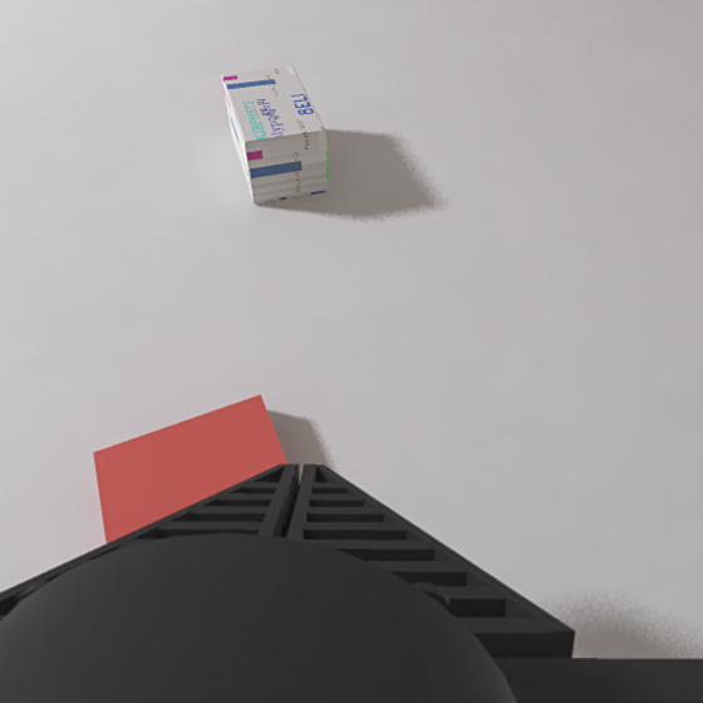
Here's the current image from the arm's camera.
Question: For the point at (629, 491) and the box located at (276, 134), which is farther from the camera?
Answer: The box located at (276, 134)

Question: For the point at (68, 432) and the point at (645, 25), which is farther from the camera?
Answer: The point at (645, 25)

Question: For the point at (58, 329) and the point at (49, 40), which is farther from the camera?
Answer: The point at (49, 40)

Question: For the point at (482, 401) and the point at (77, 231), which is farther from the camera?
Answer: The point at (77, 231)

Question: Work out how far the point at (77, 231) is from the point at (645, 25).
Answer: 42.0 centimetres

